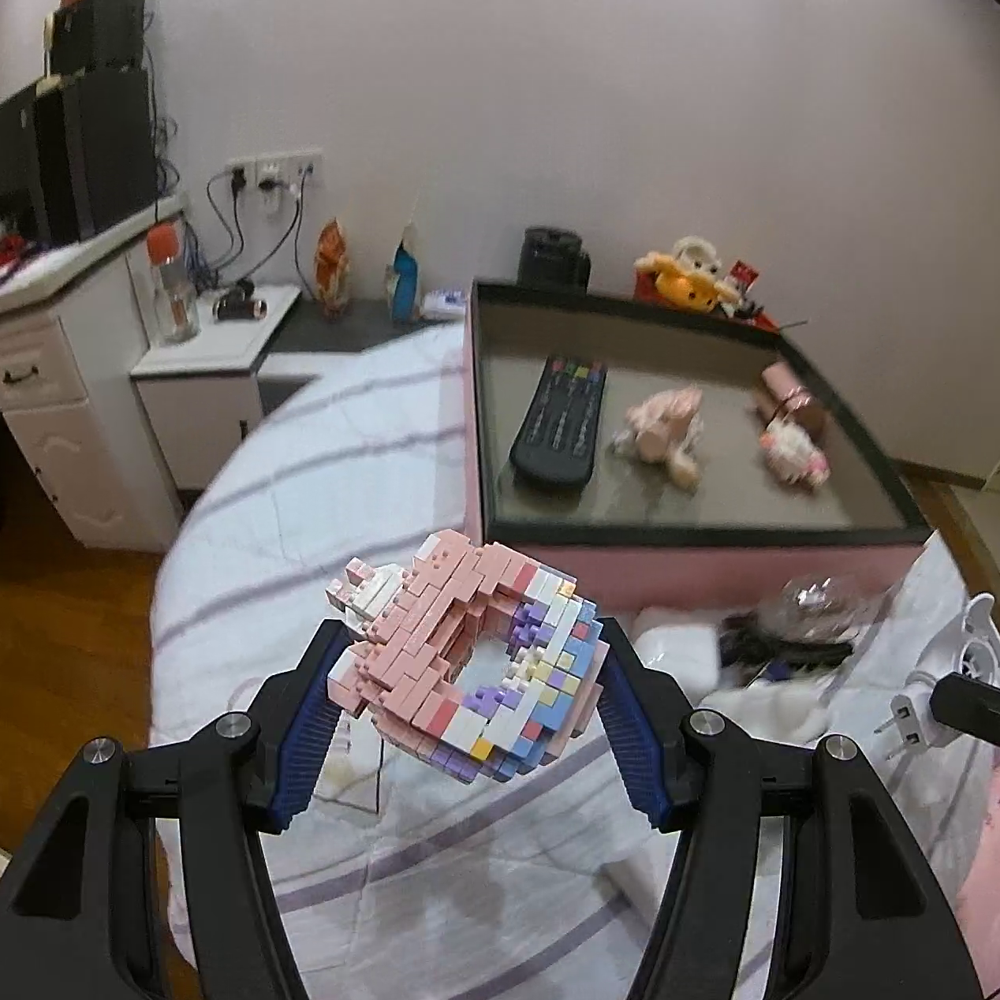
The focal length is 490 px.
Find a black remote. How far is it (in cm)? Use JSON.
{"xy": [553, 453], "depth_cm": 25.6}
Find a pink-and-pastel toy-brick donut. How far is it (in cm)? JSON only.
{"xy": [421, 617], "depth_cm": 9.8}
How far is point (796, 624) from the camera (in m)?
0.20
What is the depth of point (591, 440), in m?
0.27
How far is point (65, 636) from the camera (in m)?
0.84
